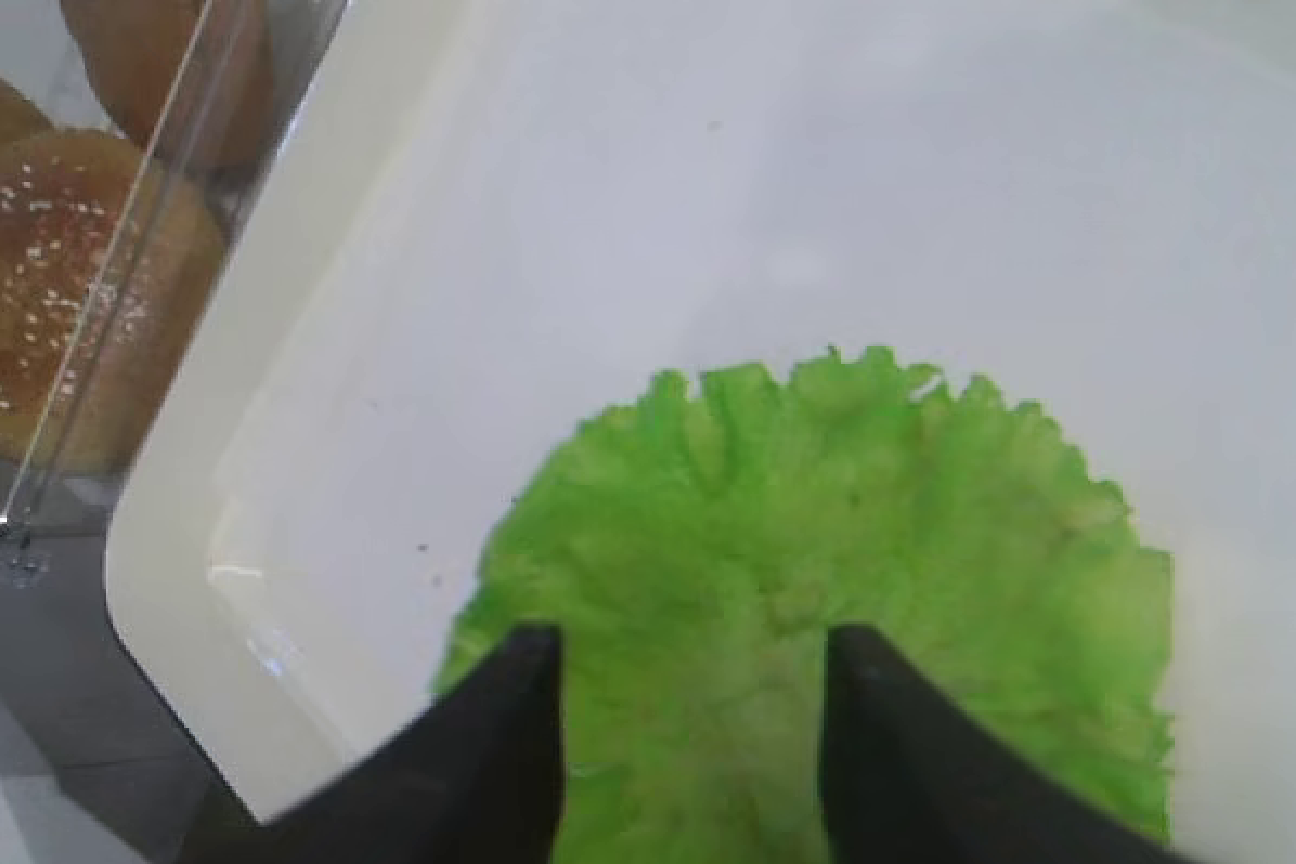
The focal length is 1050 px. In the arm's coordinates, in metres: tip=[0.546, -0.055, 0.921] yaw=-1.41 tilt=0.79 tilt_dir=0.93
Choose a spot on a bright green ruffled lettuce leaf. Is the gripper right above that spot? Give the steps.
Bright green ruffled lettuce leaf: pixel (716, 525)
Where the gripper would land: (944, 686)
Error right in the picture: about -0.032 m
Error up in the picture: about 0.027 m
Picture right, in the arm's axes = (cos(yaw), sin(yaw)) = (cos(-1.41), sin(-1.41)) = (0.160, -0.987)
Picture up, in the arm's axes = (-sin(yaw), cos(yaw)) = (0.987, 0.160)
Move = error right * picture right + error up * picture up = -0.032 * (0.160, -0.987) + 0.027 * (0.987, 0.160) = (0.022, 0.036) m
Goal = tip + move = (0.546, -0.055) + (0.022, 0.036) = (0.568, -0.019) m
Length of the move = sqrt(0.022^2 + 0.036^2) = 0.042 m
Lined up (within 0.02 m)? 0.042 >= 0.02, so no
